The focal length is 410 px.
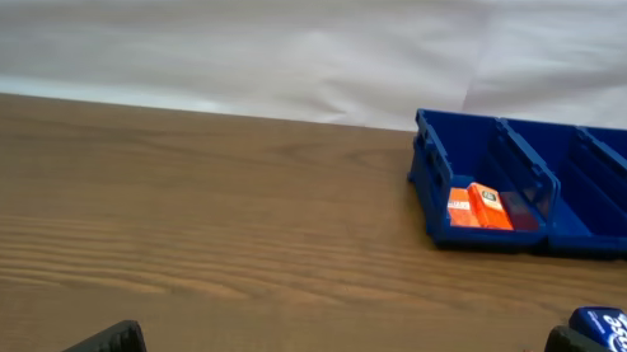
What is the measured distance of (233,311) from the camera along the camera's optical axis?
0.311m

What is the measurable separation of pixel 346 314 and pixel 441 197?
0.452 feet

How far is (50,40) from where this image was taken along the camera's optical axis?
0.568m

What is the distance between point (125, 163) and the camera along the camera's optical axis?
48.5cm

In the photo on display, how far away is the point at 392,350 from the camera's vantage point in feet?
0.952

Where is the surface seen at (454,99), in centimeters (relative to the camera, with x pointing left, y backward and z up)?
(-19.9, -57.5, 10.7)

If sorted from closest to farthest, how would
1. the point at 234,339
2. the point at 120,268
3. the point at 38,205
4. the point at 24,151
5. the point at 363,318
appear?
the point at 234,339 < the point at 363,318 < the point at 120,268 < the point at 38,205 < the point at 24,151

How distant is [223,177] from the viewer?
474mm

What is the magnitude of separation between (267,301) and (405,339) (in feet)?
0.359

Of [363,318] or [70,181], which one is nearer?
[363,318]

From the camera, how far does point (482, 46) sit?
1.747ft

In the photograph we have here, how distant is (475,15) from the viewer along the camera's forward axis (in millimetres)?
513

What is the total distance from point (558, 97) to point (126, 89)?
0.607 m

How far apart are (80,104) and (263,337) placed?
1.578 feet

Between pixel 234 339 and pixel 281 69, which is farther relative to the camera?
pixel 281 69

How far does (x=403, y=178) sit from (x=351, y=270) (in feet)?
0.616

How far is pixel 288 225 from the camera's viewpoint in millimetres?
408

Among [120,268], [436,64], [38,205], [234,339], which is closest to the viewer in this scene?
[234,339]

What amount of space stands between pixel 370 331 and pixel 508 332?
11.0 centimetres

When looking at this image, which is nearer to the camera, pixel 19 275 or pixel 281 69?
pixel 19 275

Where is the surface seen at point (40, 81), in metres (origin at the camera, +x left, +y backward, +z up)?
(0.380, -0.600, 0.130)

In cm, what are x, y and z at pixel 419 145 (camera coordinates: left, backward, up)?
(-11.6, -44.8, 3.3)

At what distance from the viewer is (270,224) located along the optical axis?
40.8 cm
